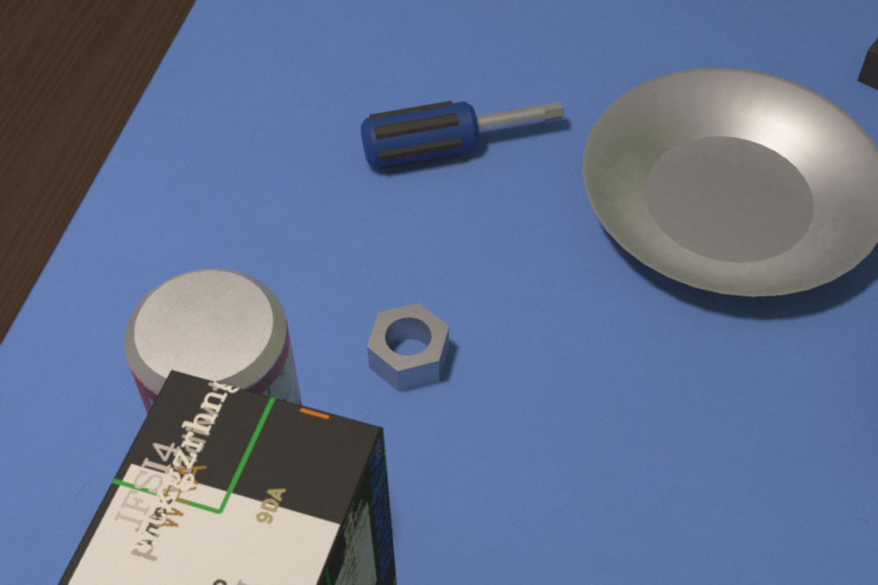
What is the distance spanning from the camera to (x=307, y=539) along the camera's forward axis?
0.329m

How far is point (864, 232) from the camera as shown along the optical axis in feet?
1.907

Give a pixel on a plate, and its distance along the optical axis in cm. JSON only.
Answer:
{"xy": [734, 181], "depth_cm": 61.9}

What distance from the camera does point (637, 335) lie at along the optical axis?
57.0cm

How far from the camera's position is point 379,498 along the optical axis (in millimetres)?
369

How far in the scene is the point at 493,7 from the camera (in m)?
0.703

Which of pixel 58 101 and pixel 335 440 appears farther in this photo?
pixel 58 101

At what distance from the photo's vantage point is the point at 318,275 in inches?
23.31

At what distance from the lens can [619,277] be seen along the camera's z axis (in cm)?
59.0

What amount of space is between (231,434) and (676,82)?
1.214 ft

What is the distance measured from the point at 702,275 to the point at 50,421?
0.294 meters

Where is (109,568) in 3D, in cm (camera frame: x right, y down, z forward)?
(-8.5, 7.1, 32.5)

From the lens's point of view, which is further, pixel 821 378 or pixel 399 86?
pixel 399 86

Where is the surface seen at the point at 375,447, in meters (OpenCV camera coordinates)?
(-0.017, 0.042, 0.347)

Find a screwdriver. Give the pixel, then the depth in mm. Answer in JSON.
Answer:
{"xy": [438, 131], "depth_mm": 616}

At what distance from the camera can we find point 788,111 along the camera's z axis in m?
0.633

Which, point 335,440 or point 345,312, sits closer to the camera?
point 335,440

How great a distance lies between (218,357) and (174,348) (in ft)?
0.049

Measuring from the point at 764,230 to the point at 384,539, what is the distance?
11.39 inches
